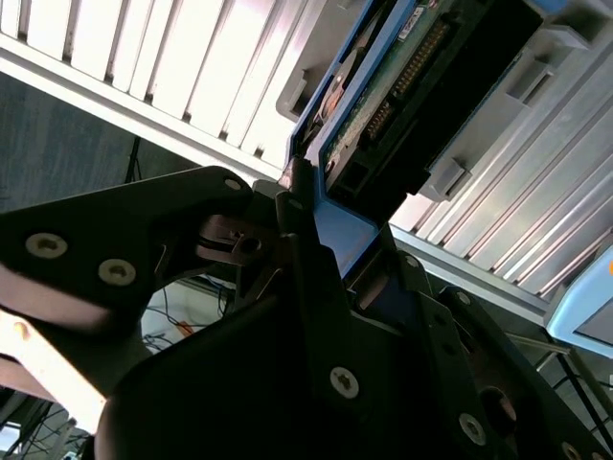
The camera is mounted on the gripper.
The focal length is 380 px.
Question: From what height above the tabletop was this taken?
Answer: 378 millimeters

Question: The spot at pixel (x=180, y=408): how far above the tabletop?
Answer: 345 millimeters

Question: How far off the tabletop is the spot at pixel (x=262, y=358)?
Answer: 331 millimeters

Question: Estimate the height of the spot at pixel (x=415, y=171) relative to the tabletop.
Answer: 265 millimeters

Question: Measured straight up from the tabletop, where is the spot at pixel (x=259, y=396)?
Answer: 339 millimeters

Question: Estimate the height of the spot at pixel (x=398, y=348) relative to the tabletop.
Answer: 317 millimeters

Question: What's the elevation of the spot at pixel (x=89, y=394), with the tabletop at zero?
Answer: 341 millimeters

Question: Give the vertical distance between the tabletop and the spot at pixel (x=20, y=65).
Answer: 0 millimeters

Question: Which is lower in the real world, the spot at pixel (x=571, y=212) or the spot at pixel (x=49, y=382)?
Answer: The spot at pixel (x=571, y=212)

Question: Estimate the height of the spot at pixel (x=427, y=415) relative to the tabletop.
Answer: 334 millimeters

